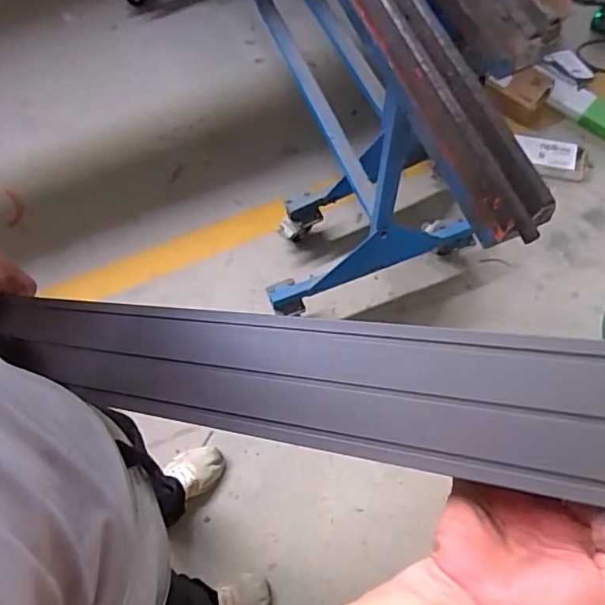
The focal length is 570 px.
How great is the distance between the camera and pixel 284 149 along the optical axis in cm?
186.8

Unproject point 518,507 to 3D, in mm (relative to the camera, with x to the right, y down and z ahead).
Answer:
(143, 136, 359)

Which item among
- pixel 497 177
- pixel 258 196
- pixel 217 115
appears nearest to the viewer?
pixel 497 177

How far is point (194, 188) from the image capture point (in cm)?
197.4

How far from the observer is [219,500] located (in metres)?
1.431

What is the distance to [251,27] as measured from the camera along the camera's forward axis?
2194mm

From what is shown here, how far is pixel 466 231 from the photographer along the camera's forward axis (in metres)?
1.581

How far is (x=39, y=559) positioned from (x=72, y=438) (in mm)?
125

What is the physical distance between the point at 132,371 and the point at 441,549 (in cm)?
29.9

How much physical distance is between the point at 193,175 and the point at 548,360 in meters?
1.781

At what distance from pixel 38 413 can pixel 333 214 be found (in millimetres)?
1456

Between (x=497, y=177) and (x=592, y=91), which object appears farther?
(x=592, y=91)

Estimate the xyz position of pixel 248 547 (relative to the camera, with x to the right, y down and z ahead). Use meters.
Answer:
(-0.137, 0.620, 1.369)

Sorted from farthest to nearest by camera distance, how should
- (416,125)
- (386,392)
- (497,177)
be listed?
1. (416,125)
2. (497,177)
3. (386,392)

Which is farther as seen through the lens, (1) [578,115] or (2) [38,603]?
(1) [578,115]

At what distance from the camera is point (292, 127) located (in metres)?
1.882

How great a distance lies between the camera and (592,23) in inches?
82.81

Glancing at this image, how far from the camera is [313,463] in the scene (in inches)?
57.91

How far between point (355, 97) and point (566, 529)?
1971mm

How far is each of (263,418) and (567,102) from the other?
1899 millimetres

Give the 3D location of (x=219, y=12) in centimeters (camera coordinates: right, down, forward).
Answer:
(-30.6, -105.1, 226.4)

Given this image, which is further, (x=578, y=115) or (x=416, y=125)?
(x=578, y=115)

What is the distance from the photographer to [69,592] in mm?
350
